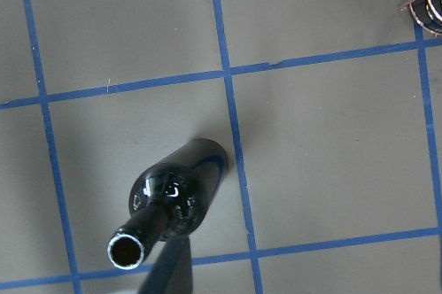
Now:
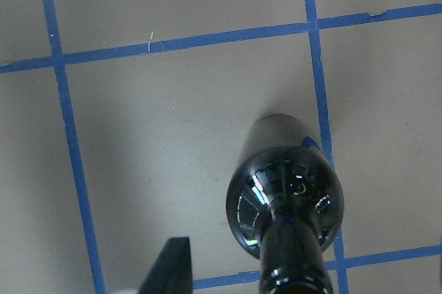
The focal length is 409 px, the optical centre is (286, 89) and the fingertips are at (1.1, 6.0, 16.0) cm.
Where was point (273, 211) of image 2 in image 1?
[149, 201]
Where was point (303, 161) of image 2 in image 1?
[183, 174]
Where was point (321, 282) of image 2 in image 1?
[143, 240]
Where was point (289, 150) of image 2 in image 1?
[174, 165]
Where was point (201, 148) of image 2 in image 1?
[146, 162]
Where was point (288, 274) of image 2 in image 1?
[125, 231]
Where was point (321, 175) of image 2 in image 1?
[191, 184]
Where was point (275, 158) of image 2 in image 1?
[164, 170]
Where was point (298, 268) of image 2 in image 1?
[132, 230]
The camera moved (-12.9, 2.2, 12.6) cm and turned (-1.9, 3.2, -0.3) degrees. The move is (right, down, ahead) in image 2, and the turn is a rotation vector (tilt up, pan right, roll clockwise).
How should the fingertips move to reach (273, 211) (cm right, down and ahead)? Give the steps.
Same point in image 1: (149, 201)
Lens distortion: small
With the camera's turn undone = (149, 201) rotated by (1.9, -3.2, 0.3) degrees = (124, 188)
Shift in x = 124 − 273 = -149 px
Pixels from centre = 124 − 286 = -162 px
Depth = (focal length × move right − pixels from centre × move ahead) ÷ shift = (409 × (-12.9) − (-162) × 12.6) ÷ (-149) = (-5276.1 − (-2041.2)) ÷ (-149) = -3234.9 ÷ (-149) = 21.7 cm
Right of the camera = (x − centre x) × depth ÷ focal length = (273 − 286) × 21.7 ÷ 409 = -0.7 cm
Down from the camera = (y − centre y) × depth ÷ focal length = (211 − 89) × 21.7 ÷ 409 = 6.5 cm
Offset = (right, down, depth) − fingertips = (-0.7, 6.5, 21.7) − (1.1, 6.0, 16.0) = (-1.8, 0.5, 5.7) cm
Between the fingers? no
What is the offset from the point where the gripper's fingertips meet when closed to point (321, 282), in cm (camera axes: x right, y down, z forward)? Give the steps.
Same point in image 1: (143, 240)
Lens distortion: small
With the camera's turn undone = (143, 240) rotated by (1.9, -3.2, 0.3) degrees = (118, 227)
Shift in x = 118 − 321 = -203 px
Pixels from centre = 118 − 286 = -168 px
Depth = (focal length × move right − pixels from centre × move ahead) ÷ shift = (409 × (-12.9) − (-168) × 12.6) ÷ (-203) = (-5276.1 − (-2116.8)) ÷ (-203) = -3159.3 ÷ (-203) = 15.6 cm
Right of the camera = (x − centre x) × depth ÷ focal length = (321 − 286) × 15.6 ÷ 409 = 1.3 cm
Down from the camera = (y − centre y) × depth ÷ focal length = (282 − 89) × 15.6 ÷ 409 = 7.4 cm
Offset = (right, down, depth) − fingertips = (1.3, 7.4, 15.6) − (1.1, 6.0, 16.0) = (0.2, 1.4, -0.4) cm
Between the fingers? maybe
